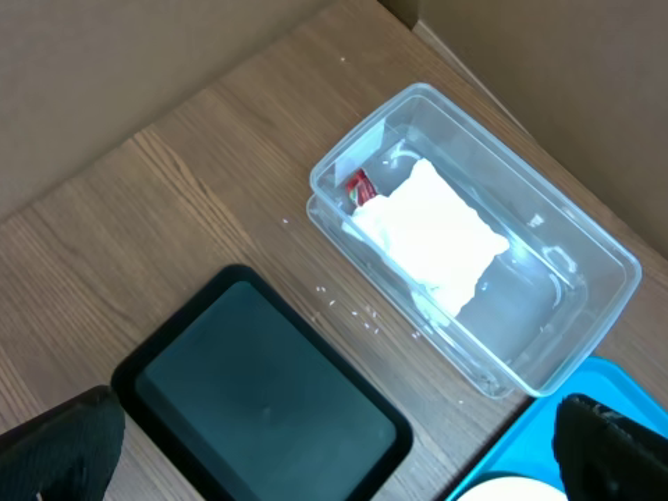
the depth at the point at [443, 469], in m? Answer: Estimated at 0.476 m.
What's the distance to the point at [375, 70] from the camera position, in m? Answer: 0.636 m.
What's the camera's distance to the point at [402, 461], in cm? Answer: Maybe 47.5 cm.
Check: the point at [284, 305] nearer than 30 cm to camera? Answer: no
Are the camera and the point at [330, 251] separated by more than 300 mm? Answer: yes
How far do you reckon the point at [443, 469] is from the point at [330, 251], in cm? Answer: That's roughly 27.1 cm.
